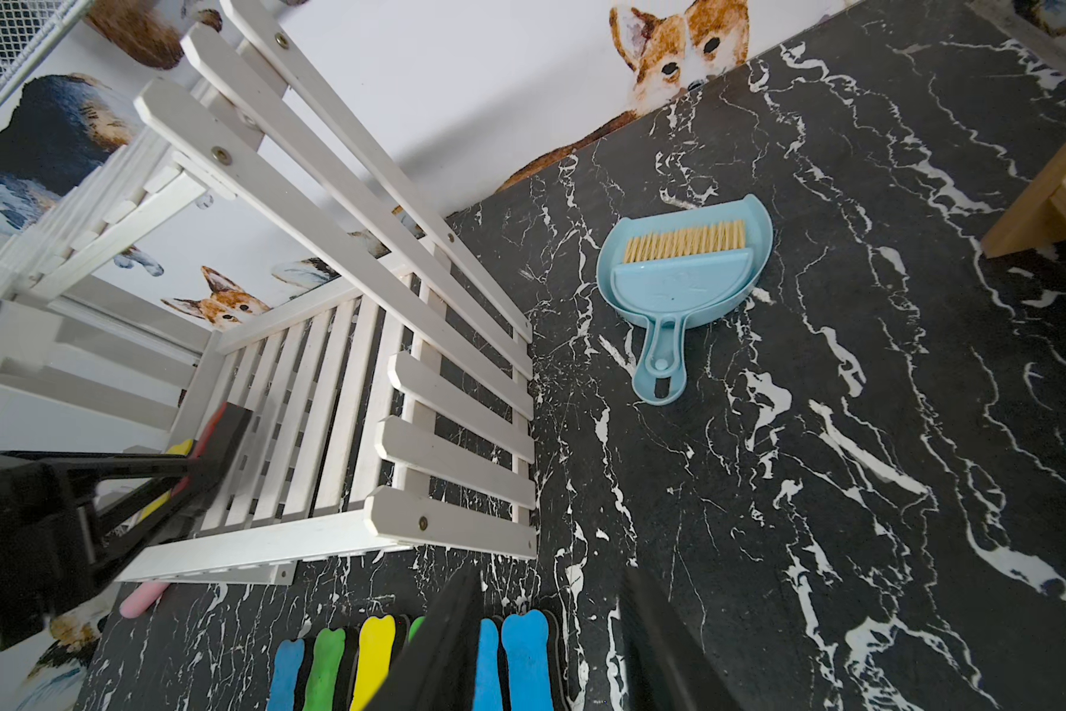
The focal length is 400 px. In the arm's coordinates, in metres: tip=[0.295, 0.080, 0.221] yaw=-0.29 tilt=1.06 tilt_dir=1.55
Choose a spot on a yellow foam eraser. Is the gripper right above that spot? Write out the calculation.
Yellow foam eraser: at (376, 635)
Spot straight below the gripper: (695, 605)
Error right in the image: about -0.253 m
Error up in the image: about -0.019 m
Image right, in the arm's axes = (cos(yaw), sin(yaw)) = (cos(-0.29), sin(-0.29)) = (0.958, -0.286)
Image up, in the arm's axes = (-sin(yaw), cos(yaw)) = (0.286, 0.958)
Move = error right * image right + error up * image up = -0.253 * (0.958, -0.286) + (-0.019) * (0.286, 0.958) = (-0.248, 0.054) m
Target = tip + move = (0.295, 0.080) + (-0.248, 0.054) = (0.047, 0.134) m
Length of the move = sqrt((-0.248)^2 + 0.054^2) = 0.254 m
Lined up (within 0.02 m)? 0.254 >= 0.02, so no
